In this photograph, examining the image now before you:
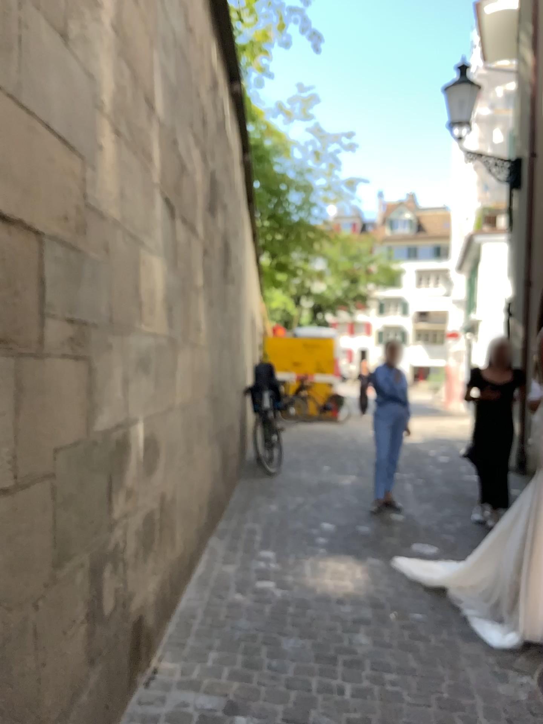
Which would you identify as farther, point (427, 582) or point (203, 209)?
point (203, 209)

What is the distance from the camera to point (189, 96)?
12.4ft

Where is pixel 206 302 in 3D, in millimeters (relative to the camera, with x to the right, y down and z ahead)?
(-467, -404, 4336)

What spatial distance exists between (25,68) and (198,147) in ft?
8.68

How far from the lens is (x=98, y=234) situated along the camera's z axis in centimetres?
194

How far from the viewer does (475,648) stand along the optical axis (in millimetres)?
2918

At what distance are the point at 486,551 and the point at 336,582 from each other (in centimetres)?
88

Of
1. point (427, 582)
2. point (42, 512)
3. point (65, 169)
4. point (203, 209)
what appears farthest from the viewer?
point (203, 209)

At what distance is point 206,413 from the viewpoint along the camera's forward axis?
13.7ft

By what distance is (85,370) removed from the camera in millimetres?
1802

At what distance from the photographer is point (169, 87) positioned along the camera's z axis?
3.13 m

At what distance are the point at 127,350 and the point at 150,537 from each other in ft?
2.82

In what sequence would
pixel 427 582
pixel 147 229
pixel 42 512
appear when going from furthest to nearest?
1. pixel 427 582
2. pixel 147 229
3. pixel 42 512

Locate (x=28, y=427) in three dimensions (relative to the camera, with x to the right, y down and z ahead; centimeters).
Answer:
(-58, 16, 146)

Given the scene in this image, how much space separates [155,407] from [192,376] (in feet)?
3.22

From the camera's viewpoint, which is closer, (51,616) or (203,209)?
(51,616)

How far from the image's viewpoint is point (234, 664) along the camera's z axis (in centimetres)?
258

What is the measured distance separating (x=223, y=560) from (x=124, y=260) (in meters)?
2.31

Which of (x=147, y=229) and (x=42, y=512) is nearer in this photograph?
(x=42, y=512)

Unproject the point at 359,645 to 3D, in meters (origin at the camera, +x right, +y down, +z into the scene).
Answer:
(0.40, 1.32, 2.85)

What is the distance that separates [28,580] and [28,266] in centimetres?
74

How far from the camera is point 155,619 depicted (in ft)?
8.73

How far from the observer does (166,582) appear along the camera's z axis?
9.57 ft
